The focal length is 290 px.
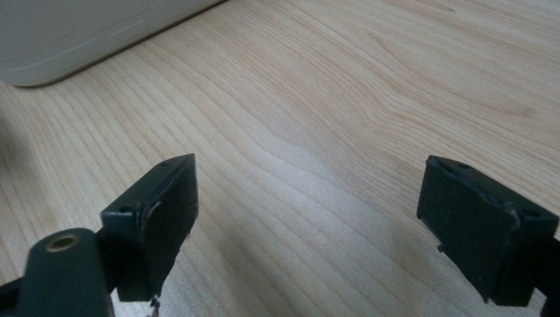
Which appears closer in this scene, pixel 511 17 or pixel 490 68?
pixel 490 68

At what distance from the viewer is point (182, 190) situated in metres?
0.08

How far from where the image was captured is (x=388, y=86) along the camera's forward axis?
6.09 inches

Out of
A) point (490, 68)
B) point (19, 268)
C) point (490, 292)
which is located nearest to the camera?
point (490, 292)

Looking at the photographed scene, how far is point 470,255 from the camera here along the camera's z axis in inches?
2.87

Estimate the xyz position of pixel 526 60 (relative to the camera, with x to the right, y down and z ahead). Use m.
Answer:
(0.139, -0.056, 0.159)

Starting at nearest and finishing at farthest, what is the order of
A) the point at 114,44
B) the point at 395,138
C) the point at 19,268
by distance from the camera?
the point at 19,268
the point at 395,138
the point at 114,44

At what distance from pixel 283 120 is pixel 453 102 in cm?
8.7

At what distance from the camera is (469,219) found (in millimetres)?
73

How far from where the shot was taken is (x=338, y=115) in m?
0.14

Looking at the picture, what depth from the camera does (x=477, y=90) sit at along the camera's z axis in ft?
0.49

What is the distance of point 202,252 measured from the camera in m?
0.11

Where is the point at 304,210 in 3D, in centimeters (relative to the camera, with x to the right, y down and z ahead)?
(1.1, 2.1, 11.8)

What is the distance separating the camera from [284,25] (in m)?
0.19

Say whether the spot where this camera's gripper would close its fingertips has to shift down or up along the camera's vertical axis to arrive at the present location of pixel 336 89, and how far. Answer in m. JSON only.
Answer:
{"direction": "up", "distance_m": 0.046}

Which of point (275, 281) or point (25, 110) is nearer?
point (275, 281)

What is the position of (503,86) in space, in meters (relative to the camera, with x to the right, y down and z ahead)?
(0.118, -0.038, 0.149)

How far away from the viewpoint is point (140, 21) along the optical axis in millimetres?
183

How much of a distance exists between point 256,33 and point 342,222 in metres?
0.14

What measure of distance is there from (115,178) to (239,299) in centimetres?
8.1

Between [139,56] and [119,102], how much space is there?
0.138ft

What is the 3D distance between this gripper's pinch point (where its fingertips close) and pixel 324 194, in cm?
1.5

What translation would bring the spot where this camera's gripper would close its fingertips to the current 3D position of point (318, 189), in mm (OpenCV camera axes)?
(8, 5, 10)

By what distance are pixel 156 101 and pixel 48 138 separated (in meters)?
0.06

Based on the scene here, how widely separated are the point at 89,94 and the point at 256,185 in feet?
0.40

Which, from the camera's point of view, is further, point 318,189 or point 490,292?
point 318,189

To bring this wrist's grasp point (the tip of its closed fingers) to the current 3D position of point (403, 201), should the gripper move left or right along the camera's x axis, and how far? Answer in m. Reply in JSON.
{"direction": "right", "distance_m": 0.042}
